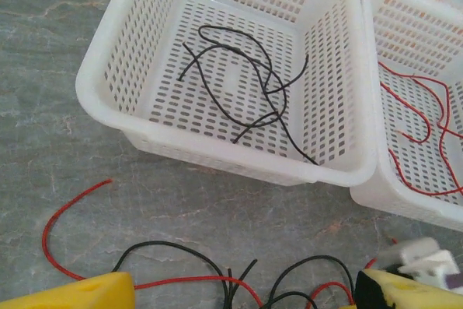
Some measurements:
| the white basket located at [129, 89] vertical offset from gripper line, end-effector frame (mm) | up by 15 |
| the white basket located at [129, 89] lateral displacement relative to the gripper (mm) | left by 114 |
| forward gap from the gripper tips along the gripper's pointing direction to the white basket located at [129, 89] (mm) | 242 |
